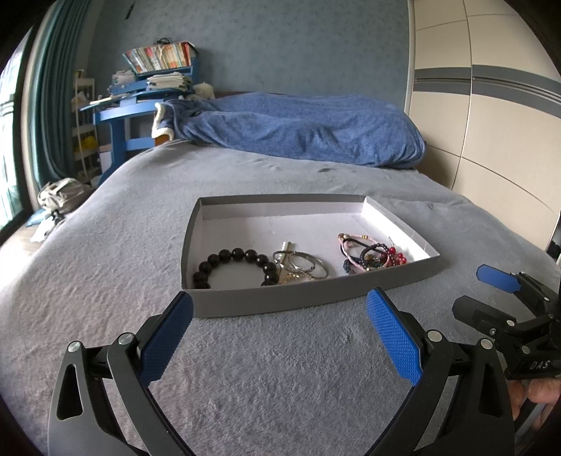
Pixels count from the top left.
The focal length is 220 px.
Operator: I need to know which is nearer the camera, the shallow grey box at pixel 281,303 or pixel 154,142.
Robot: Pretty sure it's the shallow grey box at pixel 281,303.
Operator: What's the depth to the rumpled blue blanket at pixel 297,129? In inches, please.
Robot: I'd estimate 36.1 inches.
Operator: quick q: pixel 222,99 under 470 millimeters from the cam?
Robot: Nope.
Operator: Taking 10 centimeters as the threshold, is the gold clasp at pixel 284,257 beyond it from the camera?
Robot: Yep.
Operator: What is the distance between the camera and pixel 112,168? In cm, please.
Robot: It's 131.5 centimeters away.
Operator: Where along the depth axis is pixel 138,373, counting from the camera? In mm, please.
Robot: Maybe 46 millimeters.
